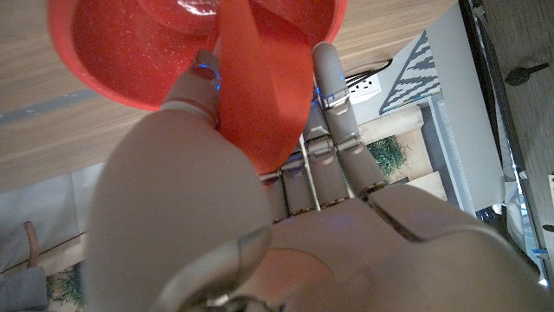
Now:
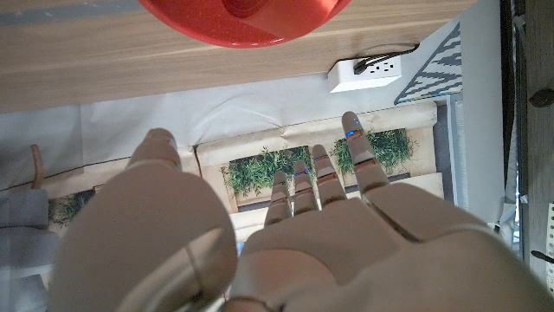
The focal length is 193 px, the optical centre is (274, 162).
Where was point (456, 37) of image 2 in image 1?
[425, 43]
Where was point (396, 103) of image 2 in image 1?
[381, 113]
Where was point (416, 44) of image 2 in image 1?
[390, 59]
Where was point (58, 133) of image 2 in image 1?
[51, 204]
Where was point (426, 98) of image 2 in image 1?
[409, 103]
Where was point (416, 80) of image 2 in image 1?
[396, 88]
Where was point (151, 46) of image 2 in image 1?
[136, 114]
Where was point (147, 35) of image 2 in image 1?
[130, 107]
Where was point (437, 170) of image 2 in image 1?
[433, 169]
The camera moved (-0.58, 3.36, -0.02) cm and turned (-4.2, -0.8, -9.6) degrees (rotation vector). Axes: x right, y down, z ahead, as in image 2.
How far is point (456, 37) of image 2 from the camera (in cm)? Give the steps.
Match in image 1: (425, 43)
Lens distortion: small, but non-square pixels can throw off triangulation
Estimated depth ≈ 48.5 cm
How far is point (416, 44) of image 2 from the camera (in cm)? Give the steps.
Match in image 1: (390, 59)
Lens distortion: small, but non-square pixels can throw off triangulation
Estimated depth ≈ 38.3 cm
